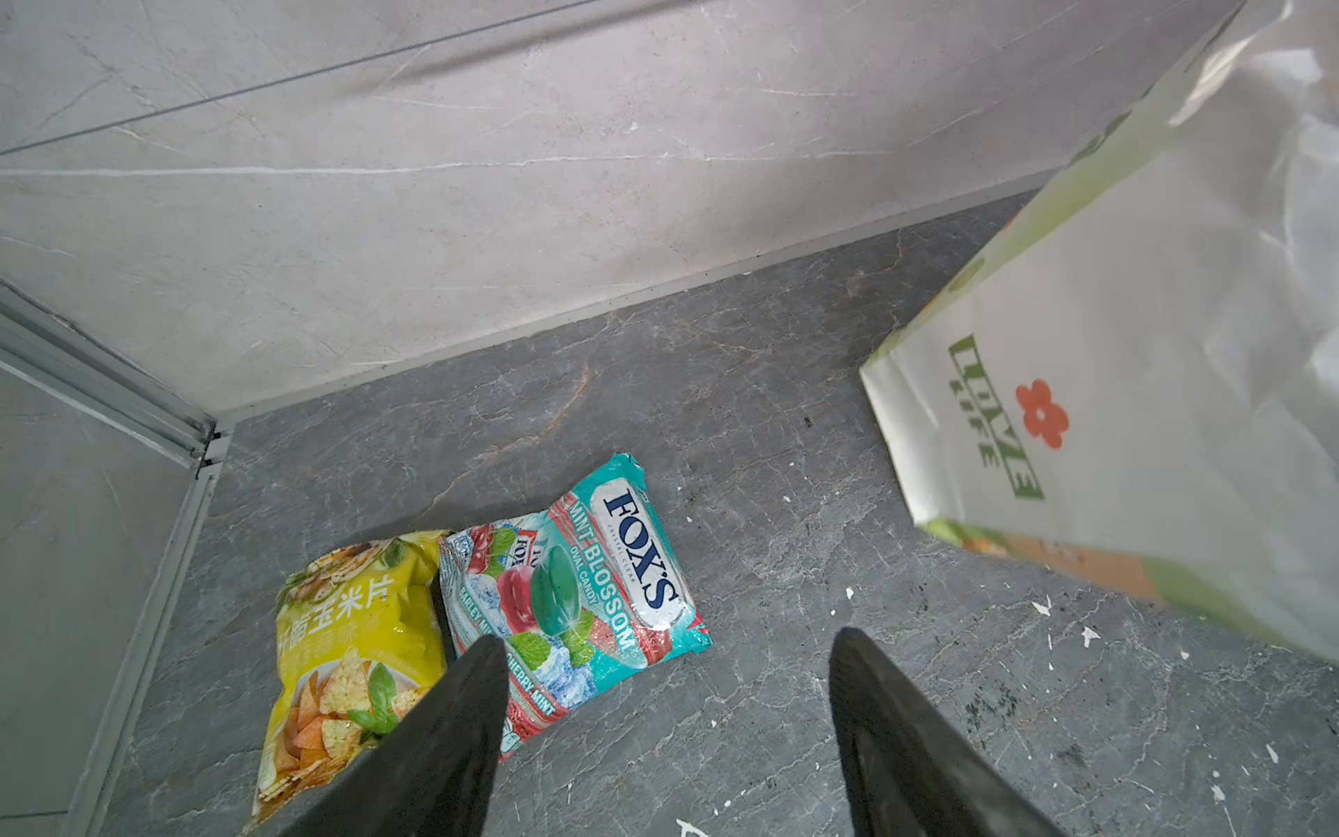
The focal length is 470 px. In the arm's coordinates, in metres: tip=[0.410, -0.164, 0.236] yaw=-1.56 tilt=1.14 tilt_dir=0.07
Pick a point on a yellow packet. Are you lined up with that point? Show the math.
Yellow packet: at (360, 635)
Where the gripper would land if it went straight down: (719, 746)
Offset right in the image ≈ -0.203 m
Offset up in the image ≈ 0.048 m
Image right, in the arm's axes = (cos(yaw), sin(yaw)) = (cos(-1.56), sin(-1.56)) = (0.011, -1.000)
Image up, in the arm's axes = (-sin(yaw), cos(yaw)) = (1.000, 0.011)
Move = offset right × image right + offset up × image up = -0.203 × (0.011, -1.000) + 0.048 × (1.000, 0.011) = (0.046, 0.204) m
Goal = tip + move = (0.410, -0.164) + (0.046, 0.204) = (0.456, 0.040) m
Length of the move = √(0.046² + 0.204²) = 0.209 m
Lined up (within 0.02 m)? 0.209 ≥ 0.02, so no
